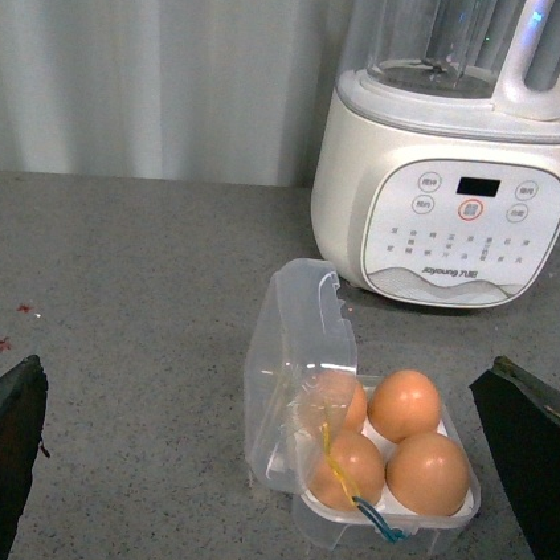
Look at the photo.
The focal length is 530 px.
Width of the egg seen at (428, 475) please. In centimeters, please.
4.1 centimeters.

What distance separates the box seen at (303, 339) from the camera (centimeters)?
24.0 centimeters.

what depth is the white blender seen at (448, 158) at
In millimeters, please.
394 millimeters.

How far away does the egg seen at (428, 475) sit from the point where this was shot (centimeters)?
27.4 centimeters.

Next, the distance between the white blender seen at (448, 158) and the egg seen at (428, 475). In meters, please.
0.234 meters.

